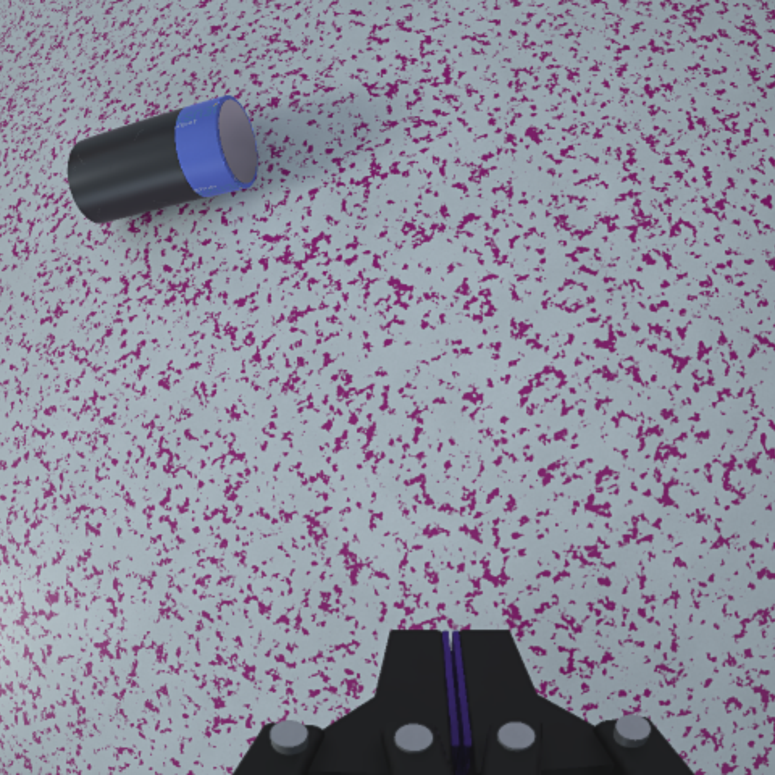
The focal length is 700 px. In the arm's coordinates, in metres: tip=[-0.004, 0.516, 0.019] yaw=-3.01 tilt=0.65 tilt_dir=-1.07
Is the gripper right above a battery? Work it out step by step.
Battery: at (163, 160)
Where the gripper would land, going straight down: (500, 617)
Error right in the image ≈ -0.102 m
Error up in the image ≈ 0.139 m
Image right, in the arm's axes = (cos(yaw), sin(yaw)) = (cos(-3.01), sin(-3.01)) = (-0.991, -0.131)
Image up, in the arm's axes = (-sin(yaw), cos(yaw)) = (0.131, -0.991)
Move = error right × image right + error up × image up = -0.102 × (-0.991, -0.131) + 0.139 × (0.131, -0.991) = (0.119, -0.124) m
New position = tip + move = (-0.004, 0.516) + (0.119, -0.124) = (0.115, 0.392) m
Distance to move = √(0.119² + (-0.124)²) = 0.172 m
Lined up (within 0.02 m)? 0.172 ≥ 0.02, so no
